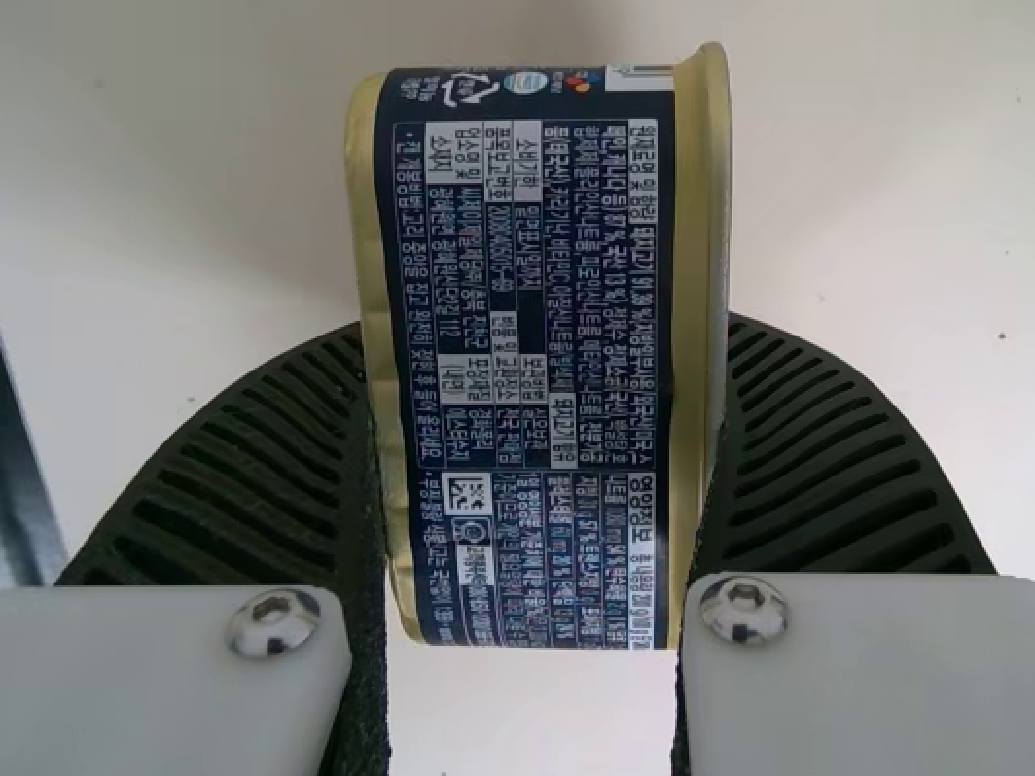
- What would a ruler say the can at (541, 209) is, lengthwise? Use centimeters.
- Probably 8.2 centimeters.
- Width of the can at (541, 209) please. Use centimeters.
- About 4.6 centimeters.
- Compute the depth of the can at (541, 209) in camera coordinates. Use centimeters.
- I'd say 9.3 centimeters.
